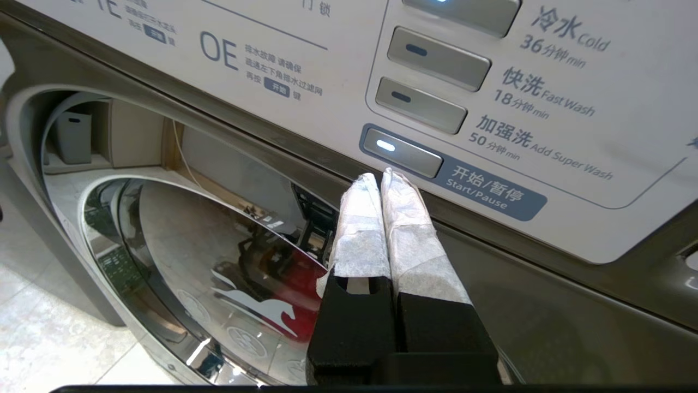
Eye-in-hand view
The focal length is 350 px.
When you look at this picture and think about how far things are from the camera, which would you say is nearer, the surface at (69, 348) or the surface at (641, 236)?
the surface at (641, 236)

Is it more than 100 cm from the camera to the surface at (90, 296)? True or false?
false

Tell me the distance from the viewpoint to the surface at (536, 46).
10.6 cm

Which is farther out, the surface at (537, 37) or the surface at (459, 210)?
the surface at (459, 210)

